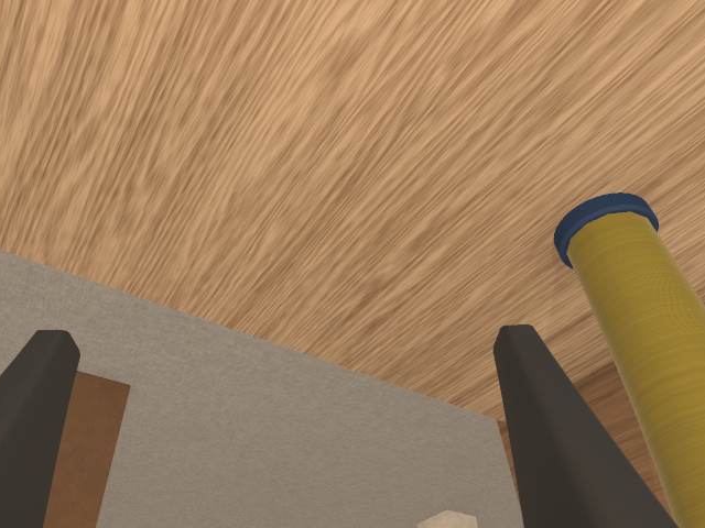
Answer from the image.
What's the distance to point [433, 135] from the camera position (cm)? 46.0 cm
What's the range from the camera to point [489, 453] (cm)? 267.6 cm
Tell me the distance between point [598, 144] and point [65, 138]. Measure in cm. 44.9 cm
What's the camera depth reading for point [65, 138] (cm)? 43.4 cm
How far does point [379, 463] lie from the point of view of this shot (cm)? 269.7 cm
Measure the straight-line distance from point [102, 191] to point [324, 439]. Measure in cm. 218.4 cm
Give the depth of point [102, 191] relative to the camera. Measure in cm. 47.6 cm
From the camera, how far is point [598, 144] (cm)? 47.9 cm
